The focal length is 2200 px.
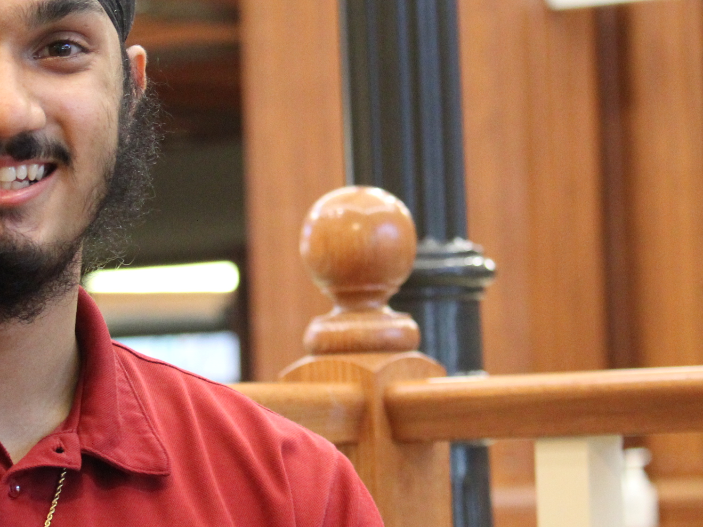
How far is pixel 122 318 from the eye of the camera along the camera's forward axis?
1065cm

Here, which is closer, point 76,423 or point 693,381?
point 76,423

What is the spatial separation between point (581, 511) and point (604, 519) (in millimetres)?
24

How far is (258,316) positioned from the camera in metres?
5.78

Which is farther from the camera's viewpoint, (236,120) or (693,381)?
(236,120)

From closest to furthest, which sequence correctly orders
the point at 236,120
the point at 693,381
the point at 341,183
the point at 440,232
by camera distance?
the point at 693,381
the point at 440,232
the point at 341,183
the point at 236,120

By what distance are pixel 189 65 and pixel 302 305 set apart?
3.08 meters

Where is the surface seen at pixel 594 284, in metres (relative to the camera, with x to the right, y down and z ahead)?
(0.62, 0.05, 5.64)

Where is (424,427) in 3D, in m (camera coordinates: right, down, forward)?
(0.07, 0.16, 2.21)

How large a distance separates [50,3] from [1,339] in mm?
232

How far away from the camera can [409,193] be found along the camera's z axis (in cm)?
247

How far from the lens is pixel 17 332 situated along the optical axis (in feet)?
4.93

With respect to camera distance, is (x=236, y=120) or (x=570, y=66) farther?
(x=236, y=120)

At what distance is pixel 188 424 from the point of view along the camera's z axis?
1.59 meters

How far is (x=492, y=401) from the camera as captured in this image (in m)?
2.14

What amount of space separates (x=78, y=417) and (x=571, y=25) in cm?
426

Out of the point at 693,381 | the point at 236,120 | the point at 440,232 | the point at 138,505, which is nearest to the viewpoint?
the point at 138,505

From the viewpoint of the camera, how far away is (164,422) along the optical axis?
1578mm

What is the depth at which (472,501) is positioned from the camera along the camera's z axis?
7.80 ft

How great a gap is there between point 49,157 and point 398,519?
85 centimetres

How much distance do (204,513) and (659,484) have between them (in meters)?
4.21

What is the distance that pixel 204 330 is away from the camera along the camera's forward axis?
10584mm

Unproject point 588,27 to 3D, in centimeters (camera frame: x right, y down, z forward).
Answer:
(61, -61, 570)
